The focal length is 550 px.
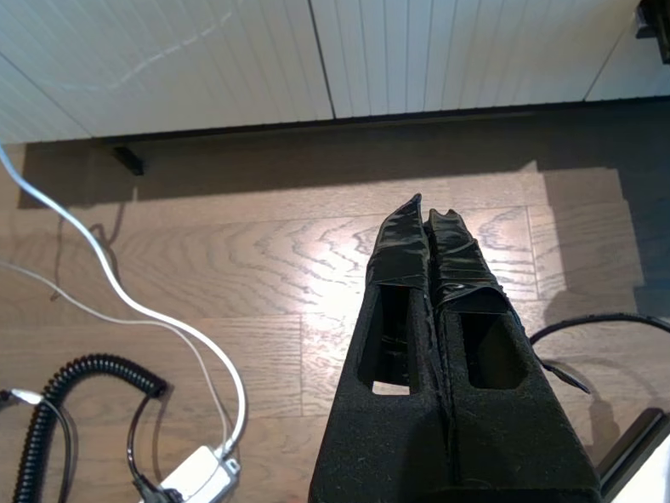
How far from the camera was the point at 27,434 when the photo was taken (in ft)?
2.328

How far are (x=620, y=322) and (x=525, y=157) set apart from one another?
0.259 metres

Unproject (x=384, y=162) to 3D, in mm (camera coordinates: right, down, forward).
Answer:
(73, -126, 788)

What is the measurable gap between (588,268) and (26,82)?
69.1 centimetres

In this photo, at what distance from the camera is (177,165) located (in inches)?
31.85

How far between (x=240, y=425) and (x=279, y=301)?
163 mm

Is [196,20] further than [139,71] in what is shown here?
No

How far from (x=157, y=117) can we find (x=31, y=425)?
0.416m

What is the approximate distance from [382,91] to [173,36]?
226 millimetres

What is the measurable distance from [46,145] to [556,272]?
2.436 feet

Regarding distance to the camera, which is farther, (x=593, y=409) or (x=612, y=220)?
(x=612, y=220)

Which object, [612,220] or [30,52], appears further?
[612,220]

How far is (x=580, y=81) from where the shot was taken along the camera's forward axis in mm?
611

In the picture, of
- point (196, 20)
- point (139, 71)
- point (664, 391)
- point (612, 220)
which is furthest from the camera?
point (612, 220)

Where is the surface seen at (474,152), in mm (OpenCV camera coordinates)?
(200, -141, 780)

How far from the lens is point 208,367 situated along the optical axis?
2.373 ft

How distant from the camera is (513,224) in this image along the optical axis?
746 millimetres

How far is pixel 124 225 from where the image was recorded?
78.7 cm

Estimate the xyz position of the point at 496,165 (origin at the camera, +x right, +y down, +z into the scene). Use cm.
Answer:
(22.9, -12.1, 77.1)

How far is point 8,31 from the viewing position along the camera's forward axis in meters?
0.509

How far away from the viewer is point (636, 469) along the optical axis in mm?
444

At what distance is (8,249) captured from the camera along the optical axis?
2.604 feet

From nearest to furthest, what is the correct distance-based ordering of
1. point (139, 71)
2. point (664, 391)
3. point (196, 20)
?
point (196, 20) < point (139, 71) < point (664, 391)
